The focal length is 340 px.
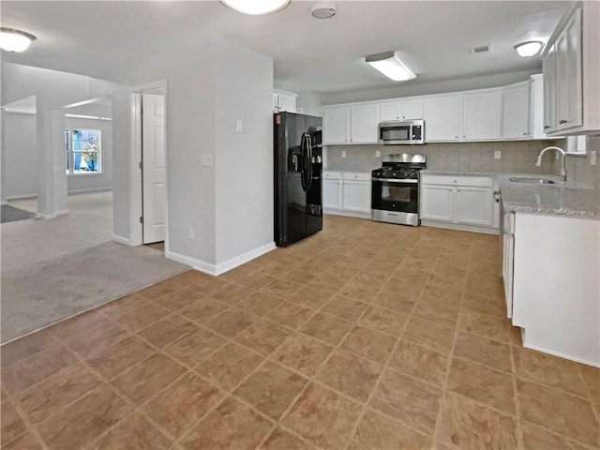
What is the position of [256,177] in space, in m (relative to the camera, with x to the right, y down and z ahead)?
(-0.51, -0.56, 4.02)

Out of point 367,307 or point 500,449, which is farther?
point 367,307

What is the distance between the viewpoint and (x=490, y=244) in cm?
457

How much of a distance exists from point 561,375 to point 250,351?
1.79 m

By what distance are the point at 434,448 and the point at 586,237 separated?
1.50 m

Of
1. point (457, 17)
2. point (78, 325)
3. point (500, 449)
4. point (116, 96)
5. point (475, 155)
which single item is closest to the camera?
point (500, 449)

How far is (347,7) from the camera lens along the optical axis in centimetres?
272

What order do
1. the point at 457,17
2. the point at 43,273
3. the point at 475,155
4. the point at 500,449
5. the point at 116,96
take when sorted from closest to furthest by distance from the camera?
the point at 500,449 < the point at 457,17 < the point at 43,273 < the point at 116,96 < the point at 475,155

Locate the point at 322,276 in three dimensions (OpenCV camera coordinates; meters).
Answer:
(0.23, 0.52, 3.48)

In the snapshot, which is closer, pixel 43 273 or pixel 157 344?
pixel 157 344

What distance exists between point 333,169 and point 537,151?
3391mm

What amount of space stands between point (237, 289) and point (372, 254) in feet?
5.97

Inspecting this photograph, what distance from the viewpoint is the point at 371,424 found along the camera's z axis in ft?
5.13

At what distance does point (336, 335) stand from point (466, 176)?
3850 millimetres

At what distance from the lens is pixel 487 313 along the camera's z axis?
264cm

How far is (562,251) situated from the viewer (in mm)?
2041

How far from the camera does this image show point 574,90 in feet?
7.11

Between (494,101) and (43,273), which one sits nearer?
(43,273)

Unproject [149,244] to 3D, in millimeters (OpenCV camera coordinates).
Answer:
(-2053, 262, 4645)

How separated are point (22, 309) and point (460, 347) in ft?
10.7

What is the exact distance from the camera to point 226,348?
7.19 ft

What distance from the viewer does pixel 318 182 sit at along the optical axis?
16.5 ft

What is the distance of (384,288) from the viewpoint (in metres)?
3.15
